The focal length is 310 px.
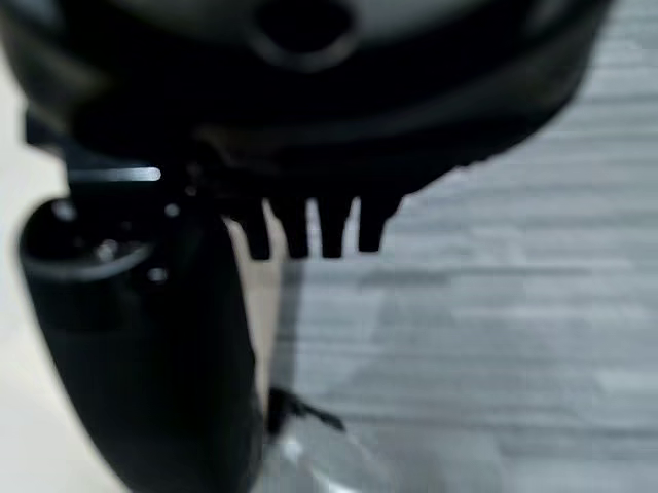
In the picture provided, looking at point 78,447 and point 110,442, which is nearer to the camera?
point 110,442

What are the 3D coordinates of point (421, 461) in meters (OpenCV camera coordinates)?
(0.166, 0.367, 0.553)

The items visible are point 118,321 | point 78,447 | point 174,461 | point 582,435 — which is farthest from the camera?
point 582,435

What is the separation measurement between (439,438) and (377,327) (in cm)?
22.8

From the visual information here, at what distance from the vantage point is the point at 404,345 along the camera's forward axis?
2.105 ft

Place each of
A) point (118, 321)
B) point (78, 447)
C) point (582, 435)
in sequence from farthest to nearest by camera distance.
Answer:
point (582, 435) → point (78, 447) → point (118, 321)

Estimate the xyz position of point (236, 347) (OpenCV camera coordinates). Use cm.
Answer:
(-2.7, 2.7, 9.3)

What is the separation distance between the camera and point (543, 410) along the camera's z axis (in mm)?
543

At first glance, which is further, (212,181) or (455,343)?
(455,343)

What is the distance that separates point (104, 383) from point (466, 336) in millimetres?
655

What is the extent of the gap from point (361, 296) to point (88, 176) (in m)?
0.670

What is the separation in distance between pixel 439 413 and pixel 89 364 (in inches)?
24.89

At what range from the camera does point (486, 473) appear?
0.525m

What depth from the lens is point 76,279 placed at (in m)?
0.060

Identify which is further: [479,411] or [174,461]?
[479,411]

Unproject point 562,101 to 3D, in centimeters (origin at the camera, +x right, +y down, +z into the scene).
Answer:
(4.7, -3.1, 6.1)

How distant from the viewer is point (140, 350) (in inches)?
2.69

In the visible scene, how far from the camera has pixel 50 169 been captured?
16.94 inches

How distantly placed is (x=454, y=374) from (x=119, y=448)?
625 mm

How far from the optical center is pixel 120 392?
0.071m

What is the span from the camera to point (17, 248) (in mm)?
61

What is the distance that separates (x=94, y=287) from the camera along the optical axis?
61 mm

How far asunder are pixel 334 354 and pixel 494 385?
31.0cm
